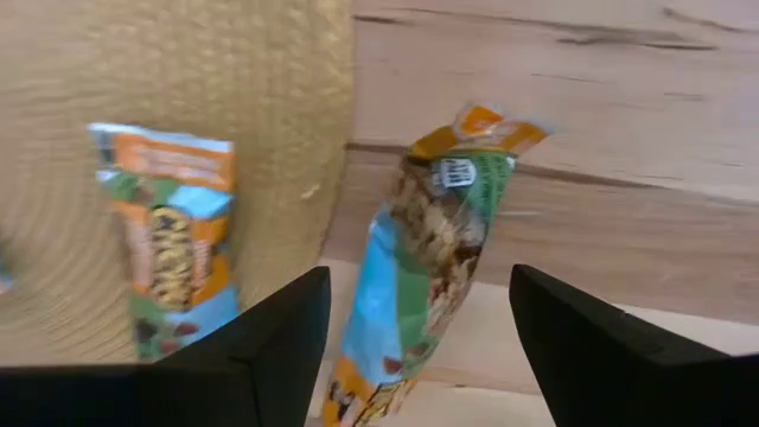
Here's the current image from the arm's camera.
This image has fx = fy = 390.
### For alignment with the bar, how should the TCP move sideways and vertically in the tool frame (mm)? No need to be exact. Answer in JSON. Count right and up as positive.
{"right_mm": -1, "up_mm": 10}

